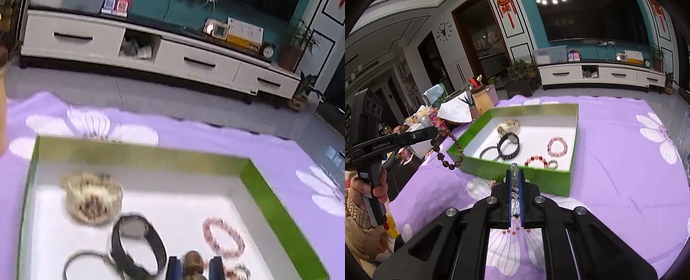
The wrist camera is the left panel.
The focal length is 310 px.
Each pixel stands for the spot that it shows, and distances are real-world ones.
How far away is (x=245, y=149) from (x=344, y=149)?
2.165 m

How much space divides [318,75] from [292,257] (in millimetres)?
2831

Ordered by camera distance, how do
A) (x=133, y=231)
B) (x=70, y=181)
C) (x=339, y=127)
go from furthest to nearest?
1. (x=339, y=127)
2. (x=70, y=181)
3. (x=133, y=231)

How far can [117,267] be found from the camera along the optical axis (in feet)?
0.919

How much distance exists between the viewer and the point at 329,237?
430 millimetres

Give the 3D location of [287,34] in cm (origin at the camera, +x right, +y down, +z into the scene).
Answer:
(94.4, -93.0, 236.0)

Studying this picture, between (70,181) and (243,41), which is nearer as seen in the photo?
(70,181)

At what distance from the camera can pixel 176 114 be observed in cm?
176.9

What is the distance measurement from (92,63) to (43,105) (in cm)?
143.5

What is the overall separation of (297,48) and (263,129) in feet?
2.977

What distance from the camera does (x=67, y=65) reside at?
180.9cm

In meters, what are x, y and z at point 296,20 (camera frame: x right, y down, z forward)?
(1.008, -1.048, 2.281)

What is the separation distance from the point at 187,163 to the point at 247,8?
215.5 centimetres

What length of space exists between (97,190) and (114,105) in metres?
1.351

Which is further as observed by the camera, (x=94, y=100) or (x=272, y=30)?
(x=272, y=30)

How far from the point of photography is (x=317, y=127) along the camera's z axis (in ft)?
8.435

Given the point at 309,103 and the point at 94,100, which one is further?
the point at 309,103

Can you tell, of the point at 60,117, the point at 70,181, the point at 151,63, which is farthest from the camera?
the point at 151,63

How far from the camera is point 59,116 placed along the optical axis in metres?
0.496

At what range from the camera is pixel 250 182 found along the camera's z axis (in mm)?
398

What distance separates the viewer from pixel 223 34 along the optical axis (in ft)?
7.168

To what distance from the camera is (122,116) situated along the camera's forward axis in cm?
56.2

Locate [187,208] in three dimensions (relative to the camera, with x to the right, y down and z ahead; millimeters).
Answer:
(19, 89, 390)
